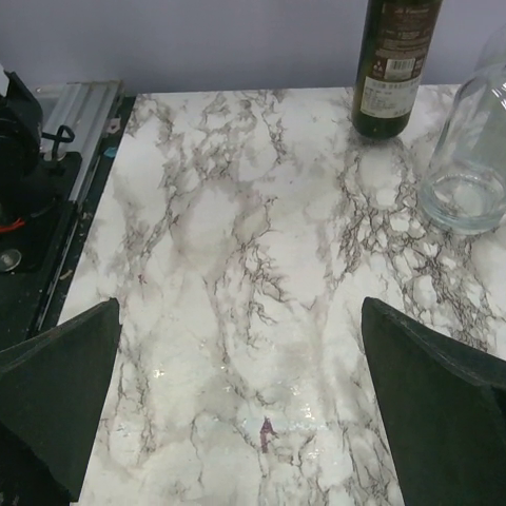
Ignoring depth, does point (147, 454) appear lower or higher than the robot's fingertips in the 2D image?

lower

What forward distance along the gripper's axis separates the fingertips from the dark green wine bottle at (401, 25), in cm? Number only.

36.5

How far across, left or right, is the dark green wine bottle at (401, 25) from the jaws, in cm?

right 15.6

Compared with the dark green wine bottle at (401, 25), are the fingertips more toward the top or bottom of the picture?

bottom

